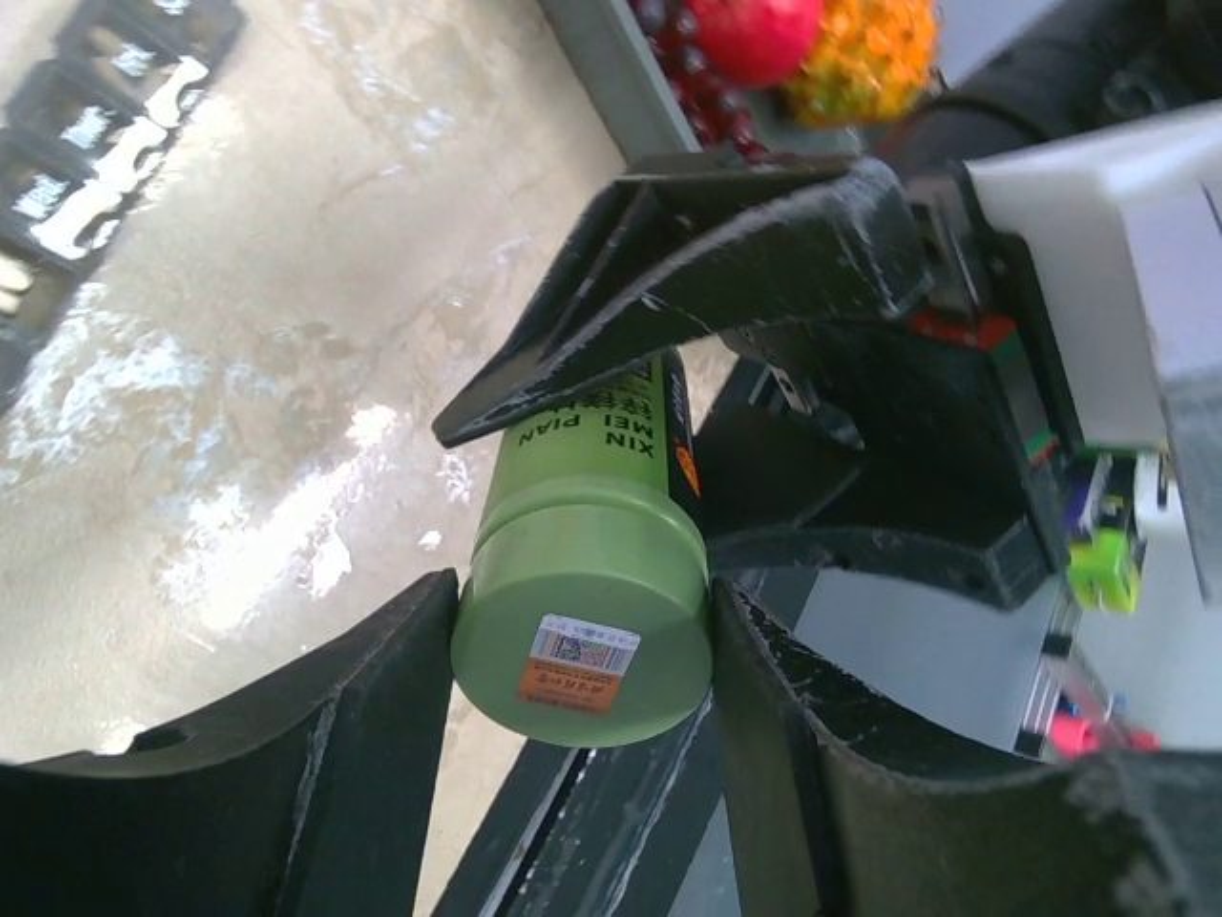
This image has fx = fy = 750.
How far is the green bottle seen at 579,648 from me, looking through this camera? 13.3 cm
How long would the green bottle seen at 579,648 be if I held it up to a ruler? 7.1 cm
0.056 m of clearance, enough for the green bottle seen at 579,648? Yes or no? yes
